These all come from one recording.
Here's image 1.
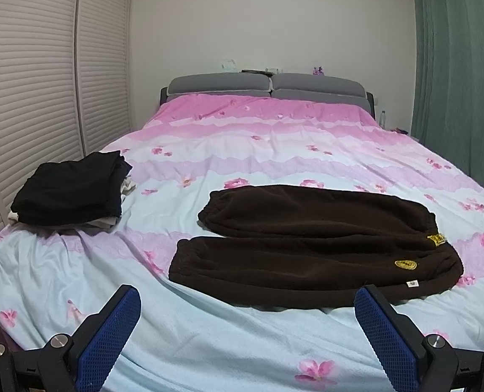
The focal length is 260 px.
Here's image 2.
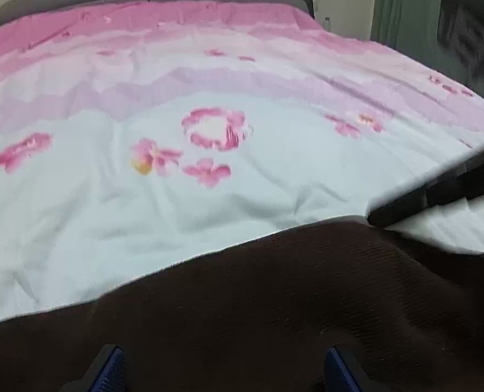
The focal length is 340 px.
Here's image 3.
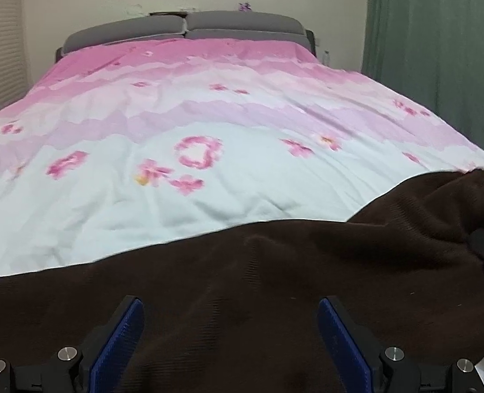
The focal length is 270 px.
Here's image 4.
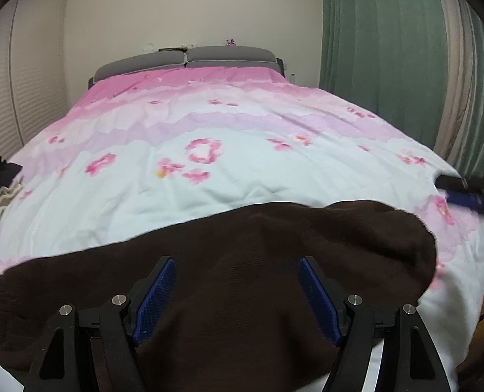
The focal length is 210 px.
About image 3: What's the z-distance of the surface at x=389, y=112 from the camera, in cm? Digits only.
60.9
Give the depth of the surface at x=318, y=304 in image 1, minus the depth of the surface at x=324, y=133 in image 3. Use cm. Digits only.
-15.2
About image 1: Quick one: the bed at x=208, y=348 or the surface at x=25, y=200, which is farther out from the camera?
surface at x=25, y=200
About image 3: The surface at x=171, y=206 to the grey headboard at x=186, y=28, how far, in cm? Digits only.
184.6
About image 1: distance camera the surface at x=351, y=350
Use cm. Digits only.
24.6
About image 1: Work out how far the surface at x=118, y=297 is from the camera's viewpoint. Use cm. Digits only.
9.3
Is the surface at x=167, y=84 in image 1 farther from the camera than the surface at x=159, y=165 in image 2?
Yep.
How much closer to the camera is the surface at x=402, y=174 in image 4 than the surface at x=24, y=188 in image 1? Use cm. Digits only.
9.8
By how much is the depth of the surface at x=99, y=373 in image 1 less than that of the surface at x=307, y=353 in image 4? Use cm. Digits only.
3.4
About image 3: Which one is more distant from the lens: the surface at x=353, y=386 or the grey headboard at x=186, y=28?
grey headboard at x=186, y=28
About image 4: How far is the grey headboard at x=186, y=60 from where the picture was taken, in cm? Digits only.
154.8
